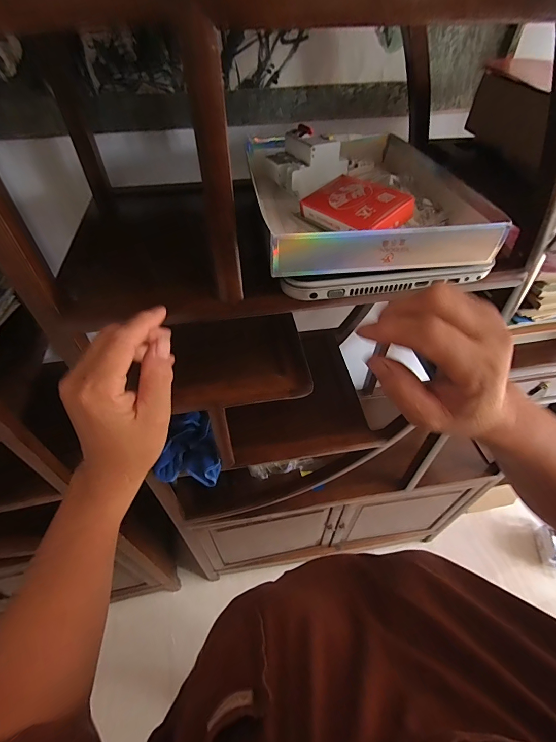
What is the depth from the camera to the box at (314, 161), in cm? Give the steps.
Opposite edges: (268, 235), (511, 221)
Real size across the line of sight: about 30.6 cm
Apparent size = sqrt((511 - 268)^2 + (235 - 221)^2) = 243 px
Focal length: about 340 px
Depth = focal length * real size / apparent size = 340 * 30.6 / 243 = 42.8 cm
